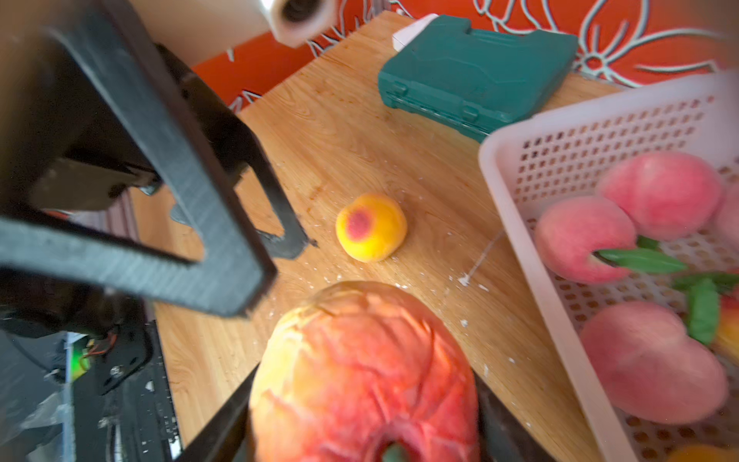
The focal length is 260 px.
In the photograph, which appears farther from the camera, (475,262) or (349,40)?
(349,40)

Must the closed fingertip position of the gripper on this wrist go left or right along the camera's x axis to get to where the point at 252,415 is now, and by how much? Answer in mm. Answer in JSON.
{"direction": "left", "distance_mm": 29}

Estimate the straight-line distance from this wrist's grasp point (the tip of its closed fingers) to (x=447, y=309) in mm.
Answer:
218

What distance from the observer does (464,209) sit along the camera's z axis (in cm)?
34.3

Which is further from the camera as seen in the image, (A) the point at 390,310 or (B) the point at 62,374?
(B) the point at 62,374

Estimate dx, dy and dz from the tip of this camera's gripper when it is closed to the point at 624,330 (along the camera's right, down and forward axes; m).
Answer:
(0.189, 0.020, 0.092)

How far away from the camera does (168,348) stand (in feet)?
1.119

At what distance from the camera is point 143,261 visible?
0.199ft

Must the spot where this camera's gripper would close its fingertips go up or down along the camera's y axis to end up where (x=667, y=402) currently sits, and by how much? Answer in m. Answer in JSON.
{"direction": "down", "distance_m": 0.056}

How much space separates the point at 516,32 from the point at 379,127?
0.308 metres

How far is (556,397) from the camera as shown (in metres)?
0.231

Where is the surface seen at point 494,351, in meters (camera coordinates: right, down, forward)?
(0.133, 0.117, 0.259)

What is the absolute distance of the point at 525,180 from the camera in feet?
0.933

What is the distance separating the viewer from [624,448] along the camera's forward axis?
0.441ft

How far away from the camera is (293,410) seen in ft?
0.198

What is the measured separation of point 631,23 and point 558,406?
0.475 metres

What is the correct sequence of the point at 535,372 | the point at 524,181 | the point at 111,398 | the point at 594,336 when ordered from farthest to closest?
1. the point at 111,398
2. the point at 524,181
3. the point at 535,372
4. the point at 594,336

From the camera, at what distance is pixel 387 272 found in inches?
12.76

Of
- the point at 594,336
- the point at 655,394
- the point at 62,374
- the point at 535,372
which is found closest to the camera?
the point at 655,394

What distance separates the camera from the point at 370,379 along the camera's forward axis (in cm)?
6.3

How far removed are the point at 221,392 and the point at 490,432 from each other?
1.091 ft

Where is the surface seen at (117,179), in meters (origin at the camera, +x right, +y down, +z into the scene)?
(-0.103, -0.018, 0.109)

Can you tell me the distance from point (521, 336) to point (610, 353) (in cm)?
7.8

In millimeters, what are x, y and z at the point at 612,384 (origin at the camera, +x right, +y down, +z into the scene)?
(178, 105, 183)

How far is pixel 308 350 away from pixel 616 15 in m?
0.567

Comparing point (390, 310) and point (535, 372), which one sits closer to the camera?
point (390, 310)

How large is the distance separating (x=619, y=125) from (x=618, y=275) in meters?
0.135
